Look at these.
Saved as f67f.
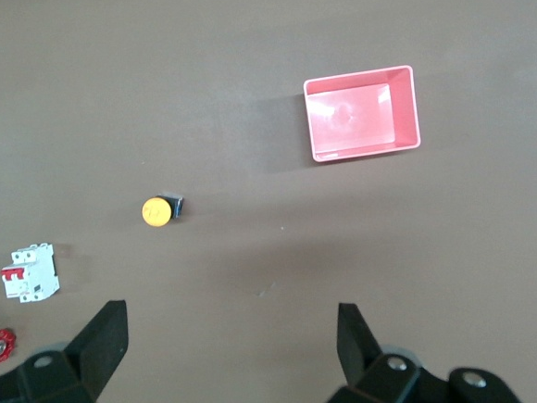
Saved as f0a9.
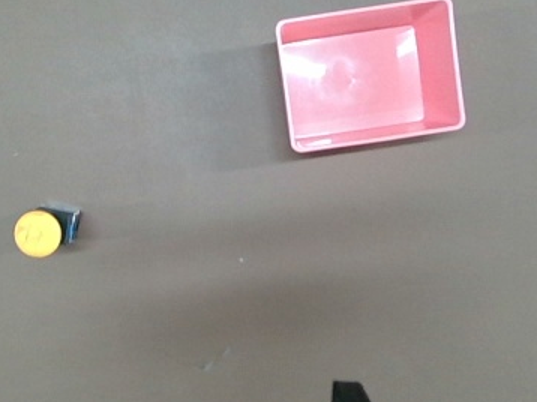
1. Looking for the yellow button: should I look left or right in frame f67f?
left
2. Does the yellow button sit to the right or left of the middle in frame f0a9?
left
